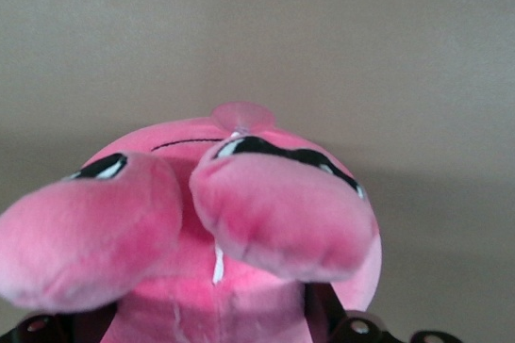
Prompt: The distance from the gripper fingertips to the toy at (217, 241) is what?
Response: 5.8cm

